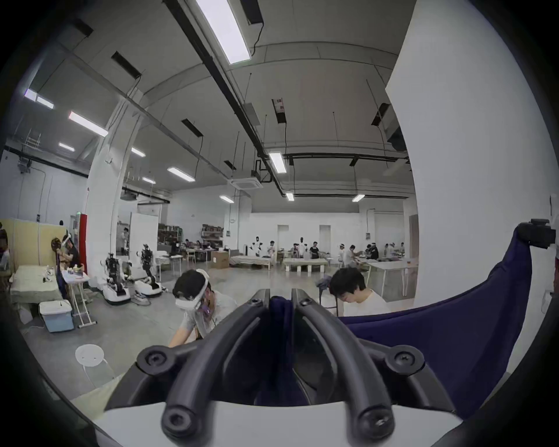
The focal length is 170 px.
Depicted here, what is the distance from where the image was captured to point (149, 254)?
9.706ft

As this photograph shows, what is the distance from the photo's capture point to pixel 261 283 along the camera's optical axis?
5.328 m

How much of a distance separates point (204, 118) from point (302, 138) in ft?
12.198

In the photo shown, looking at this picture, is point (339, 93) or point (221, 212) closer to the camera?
point (339, 93)

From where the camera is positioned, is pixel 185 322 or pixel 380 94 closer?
pixel 185 322

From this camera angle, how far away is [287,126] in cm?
522.5

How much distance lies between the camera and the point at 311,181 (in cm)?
961.4

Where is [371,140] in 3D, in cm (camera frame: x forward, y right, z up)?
(541.1, 362.5, 330.3)

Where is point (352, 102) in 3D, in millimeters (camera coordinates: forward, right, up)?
(3727, 2152, 3582)

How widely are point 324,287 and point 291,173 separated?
23.581 feet

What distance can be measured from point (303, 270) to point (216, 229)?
5396 mm

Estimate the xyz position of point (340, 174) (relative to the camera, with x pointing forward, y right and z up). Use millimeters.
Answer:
(8556, 3388, 2774)

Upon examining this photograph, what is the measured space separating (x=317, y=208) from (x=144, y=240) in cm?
790.8

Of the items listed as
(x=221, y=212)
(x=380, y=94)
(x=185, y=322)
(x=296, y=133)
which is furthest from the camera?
(x=221, y=212)

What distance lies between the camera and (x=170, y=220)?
9.309m

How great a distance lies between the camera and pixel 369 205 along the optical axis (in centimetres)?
832.2

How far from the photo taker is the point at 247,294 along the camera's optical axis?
13.305 feet

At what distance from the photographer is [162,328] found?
5.886 feet

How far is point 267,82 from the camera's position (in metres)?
3.270

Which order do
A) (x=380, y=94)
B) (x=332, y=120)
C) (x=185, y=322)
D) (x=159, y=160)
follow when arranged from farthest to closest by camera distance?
(x=159, y=160)
(x=332, y=120)
(x=380, y=94)
(x=185, y=322)

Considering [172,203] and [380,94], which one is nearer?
[380,94]

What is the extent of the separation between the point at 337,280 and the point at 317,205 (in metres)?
8.082

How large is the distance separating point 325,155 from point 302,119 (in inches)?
70.52
